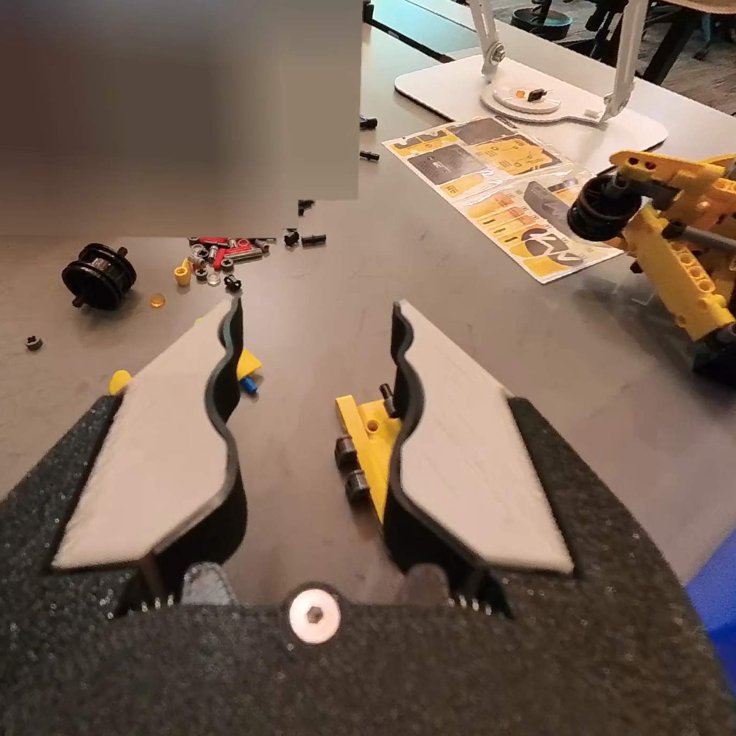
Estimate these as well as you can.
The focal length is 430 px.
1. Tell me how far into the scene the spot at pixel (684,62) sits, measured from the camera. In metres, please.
roughly 2.648 metres
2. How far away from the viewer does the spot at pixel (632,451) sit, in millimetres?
roughly 216 millimetres
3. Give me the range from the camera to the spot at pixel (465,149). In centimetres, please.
roughly 36.0 centimetres
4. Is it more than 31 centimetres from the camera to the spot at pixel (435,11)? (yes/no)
yes
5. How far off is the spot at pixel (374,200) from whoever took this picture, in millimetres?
roughly 310 millimetres
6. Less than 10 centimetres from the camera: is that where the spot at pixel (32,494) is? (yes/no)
yes
